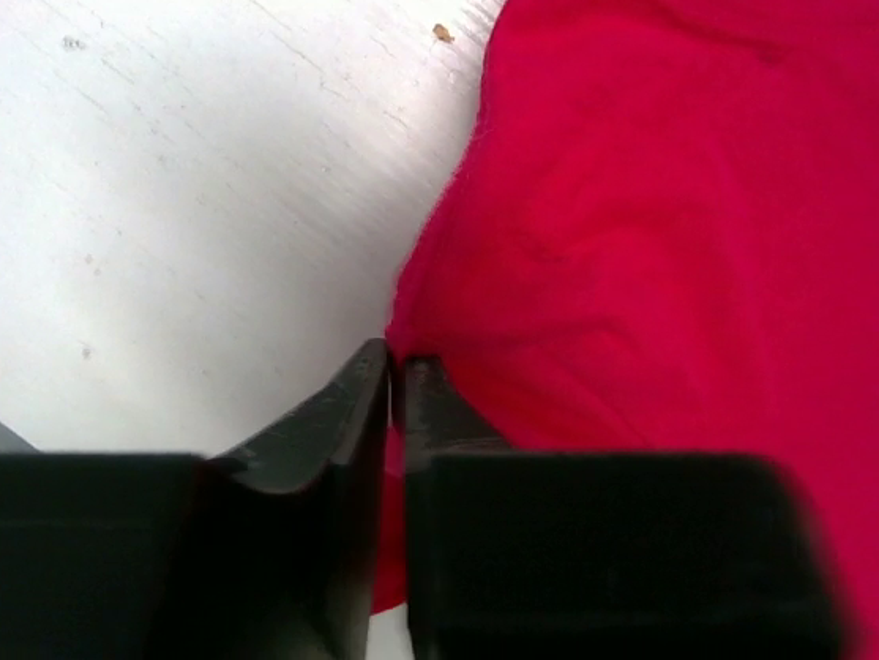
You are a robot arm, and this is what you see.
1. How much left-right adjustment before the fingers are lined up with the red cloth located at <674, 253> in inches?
3.2 inches right
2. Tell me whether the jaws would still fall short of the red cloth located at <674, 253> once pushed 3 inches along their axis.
no
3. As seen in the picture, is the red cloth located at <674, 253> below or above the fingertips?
above
